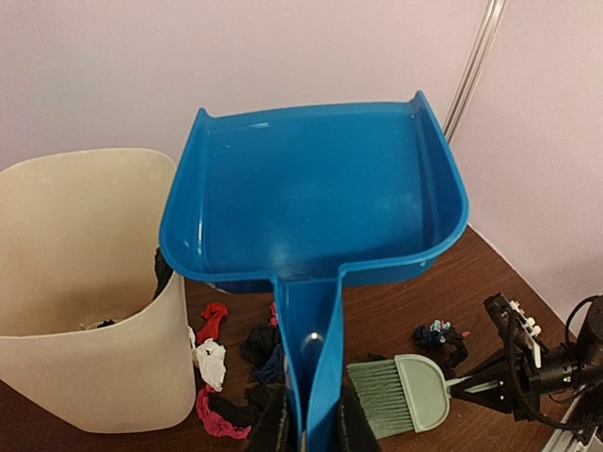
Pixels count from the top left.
Camera-to-pixel (371, 397) range? Measure in millimeters. A rough figure will do. Tell me briefly.

360 millimeters.

Camera-to-pixel (213, 93) range? Measure in millimeters. A rough figure will do. Tell me briefly.

500 millimeters.

Camera-to-pixel (369, 40) range? Measure in millimeters. A rough figure will do. Tell me briefly.

563 millimeters.

Camera-to-pixel (191, 411) range? Measure in millimeters. A rough figure will do. Tell me briefly.

337 millimeters.

Camera-to-pixel (577, 285) range? Measure in millimeters. A rough figure will do. Tell me briefly.

582 millimeters.

Camera-to-pixel (429, 59) range? Measure in millimeters. A rough figure will do. Tell me briefly.

661 millimeters.

What's the camera depth reading for pixel (473, 305)? Measure in millimeters. A rough figure will do. Tell me briefly.

It's 577 millimeters away.

